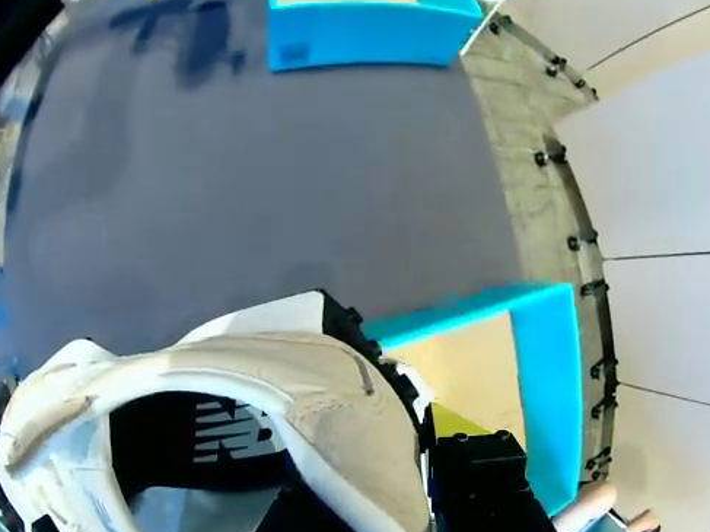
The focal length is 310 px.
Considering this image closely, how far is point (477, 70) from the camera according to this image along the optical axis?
135.6 centimetres

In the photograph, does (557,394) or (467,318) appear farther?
(557,394)

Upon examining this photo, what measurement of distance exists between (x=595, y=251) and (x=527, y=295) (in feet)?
5.315

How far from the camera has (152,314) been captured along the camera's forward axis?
35.5 centimetres

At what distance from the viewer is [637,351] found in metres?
1.120

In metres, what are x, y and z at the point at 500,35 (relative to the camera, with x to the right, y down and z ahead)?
(0.855, -1.559, 1.432)

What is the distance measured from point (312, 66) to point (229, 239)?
0.294 meters

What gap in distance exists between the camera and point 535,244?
52.44 inches

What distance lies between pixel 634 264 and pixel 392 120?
1495 millimetres

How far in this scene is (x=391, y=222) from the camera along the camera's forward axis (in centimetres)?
41.6

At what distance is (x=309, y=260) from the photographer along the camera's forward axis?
396 mm

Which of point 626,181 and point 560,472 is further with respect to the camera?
point 626,181

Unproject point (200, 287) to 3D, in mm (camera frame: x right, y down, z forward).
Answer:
(-206, 24, 370)

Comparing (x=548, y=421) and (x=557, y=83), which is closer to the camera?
(x=548, y=421)

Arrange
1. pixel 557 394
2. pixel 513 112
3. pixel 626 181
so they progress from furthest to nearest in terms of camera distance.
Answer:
pixel 513 112, pixel 626 181, pixel 557 394

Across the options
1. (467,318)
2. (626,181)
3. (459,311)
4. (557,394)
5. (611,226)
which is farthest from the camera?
(611,226)

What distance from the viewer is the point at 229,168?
385 millimetres

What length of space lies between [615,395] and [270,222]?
2163mm

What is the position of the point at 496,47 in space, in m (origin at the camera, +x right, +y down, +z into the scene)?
(0.791, -1.399, 1.407)

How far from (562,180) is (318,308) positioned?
180.0 cm

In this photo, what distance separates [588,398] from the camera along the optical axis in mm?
1364

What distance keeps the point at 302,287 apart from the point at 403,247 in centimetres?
14.6

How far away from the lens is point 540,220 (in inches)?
53.09
